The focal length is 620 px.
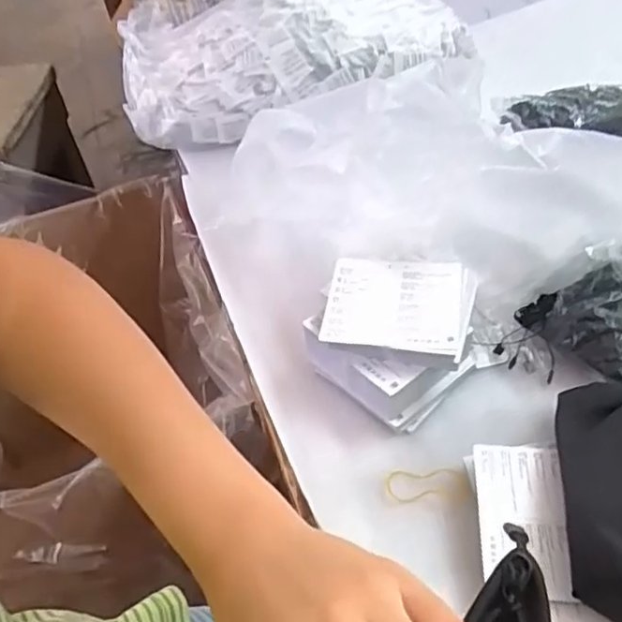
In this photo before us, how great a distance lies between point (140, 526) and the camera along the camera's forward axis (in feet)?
2.339

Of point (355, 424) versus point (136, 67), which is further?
point (136, 67)

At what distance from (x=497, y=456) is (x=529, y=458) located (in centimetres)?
2.1

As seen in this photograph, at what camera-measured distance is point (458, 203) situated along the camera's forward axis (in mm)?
478

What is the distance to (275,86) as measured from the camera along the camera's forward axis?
0.731 metres

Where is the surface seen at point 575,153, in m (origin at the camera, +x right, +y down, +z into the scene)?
(0.199, -0.119, 0.466)

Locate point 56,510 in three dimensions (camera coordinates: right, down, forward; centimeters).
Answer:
(-27.1, 21.3, 66.2)

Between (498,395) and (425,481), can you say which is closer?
(425,481)

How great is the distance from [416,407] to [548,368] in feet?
0.367

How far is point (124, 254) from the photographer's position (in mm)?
1031

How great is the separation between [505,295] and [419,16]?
0.410 m

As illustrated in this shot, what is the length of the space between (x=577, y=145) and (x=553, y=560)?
0.989ft

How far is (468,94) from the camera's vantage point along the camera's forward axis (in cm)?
68.3

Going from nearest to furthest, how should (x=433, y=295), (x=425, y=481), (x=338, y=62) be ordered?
(x=425, y=481) → (x=433, y=295) → (x=338, y=62)

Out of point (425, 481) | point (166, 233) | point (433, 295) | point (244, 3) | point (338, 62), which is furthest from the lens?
point (166, 233)

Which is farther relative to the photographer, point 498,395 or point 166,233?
point 166,233

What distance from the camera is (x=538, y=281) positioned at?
1.620ft

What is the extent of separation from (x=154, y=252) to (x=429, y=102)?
25.07 inches

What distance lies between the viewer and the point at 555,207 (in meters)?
0.477

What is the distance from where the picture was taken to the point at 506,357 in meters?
0.499

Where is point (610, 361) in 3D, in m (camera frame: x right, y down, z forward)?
(0.226, 0.038, 0.462)

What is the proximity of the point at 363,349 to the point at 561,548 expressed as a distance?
0.608 feet

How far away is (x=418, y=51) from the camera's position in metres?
0.722
